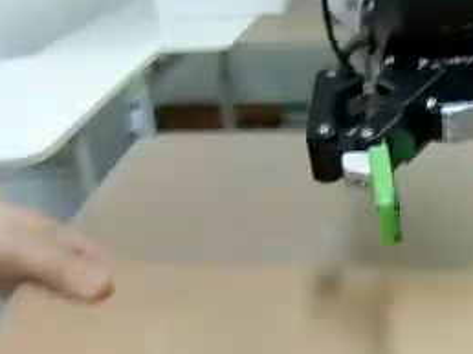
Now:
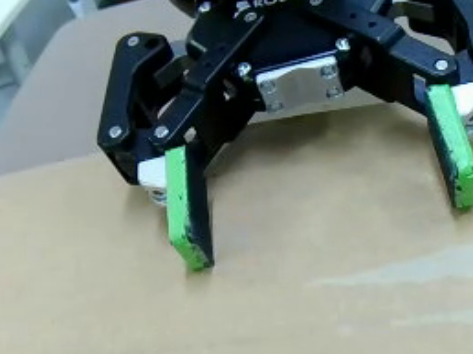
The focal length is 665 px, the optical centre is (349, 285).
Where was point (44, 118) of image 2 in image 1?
[124, 223]
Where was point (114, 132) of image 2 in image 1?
moved
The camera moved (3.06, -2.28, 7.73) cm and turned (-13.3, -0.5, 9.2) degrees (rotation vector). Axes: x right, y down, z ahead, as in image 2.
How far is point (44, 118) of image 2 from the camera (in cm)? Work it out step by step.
Same point in image 1: (124, 223)
Lens distortion: too large to triangulate
Estimated depth: about 52.9 cm
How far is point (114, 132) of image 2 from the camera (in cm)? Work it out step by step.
Same point in image 1: it moved, so can't triangulate
Estimated depth: about 22.8 cm
